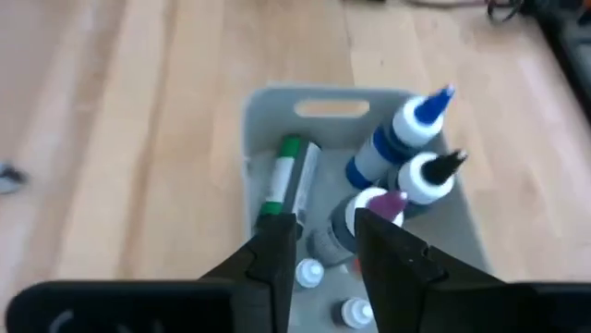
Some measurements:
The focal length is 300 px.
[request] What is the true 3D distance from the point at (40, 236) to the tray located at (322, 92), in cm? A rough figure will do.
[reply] about 22 cm
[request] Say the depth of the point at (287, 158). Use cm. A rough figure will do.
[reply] about 22 cm
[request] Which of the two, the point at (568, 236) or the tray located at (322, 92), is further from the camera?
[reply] the point at (568, 236)
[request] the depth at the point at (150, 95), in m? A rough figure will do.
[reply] about 0.26 m
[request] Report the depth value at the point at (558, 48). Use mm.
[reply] about 401 mm
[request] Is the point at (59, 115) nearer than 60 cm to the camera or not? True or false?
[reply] true
